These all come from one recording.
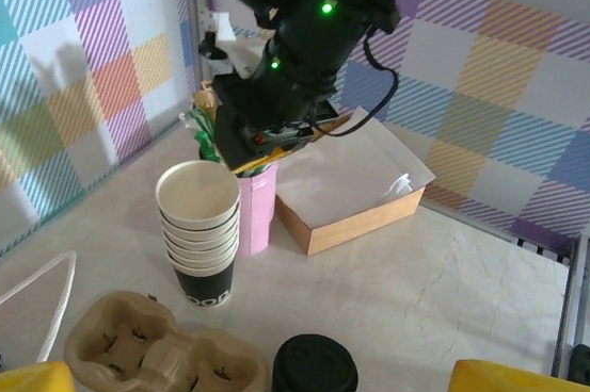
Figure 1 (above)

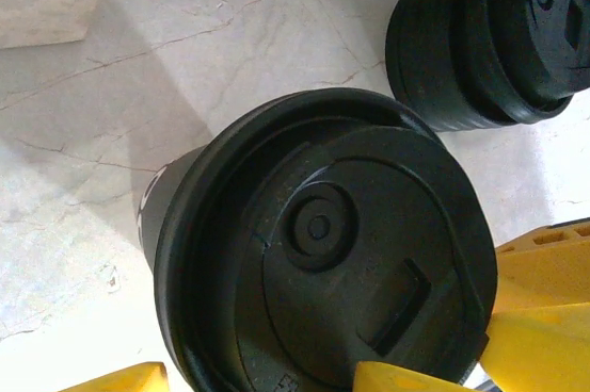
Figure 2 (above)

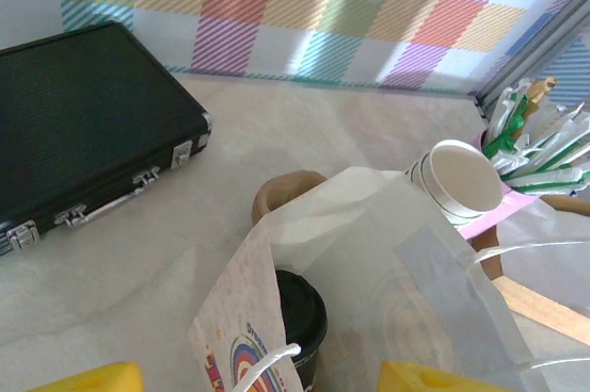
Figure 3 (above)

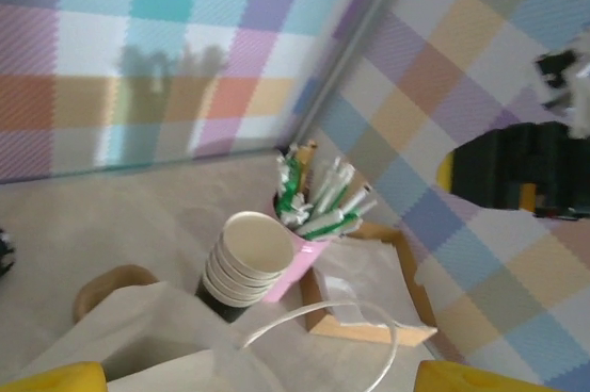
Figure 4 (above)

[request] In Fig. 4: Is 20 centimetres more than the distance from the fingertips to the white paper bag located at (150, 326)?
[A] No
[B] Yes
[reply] A
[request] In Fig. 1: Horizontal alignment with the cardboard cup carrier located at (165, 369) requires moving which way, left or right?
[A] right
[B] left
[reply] B
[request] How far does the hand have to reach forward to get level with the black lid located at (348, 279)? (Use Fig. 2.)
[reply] 0.6 centimetres
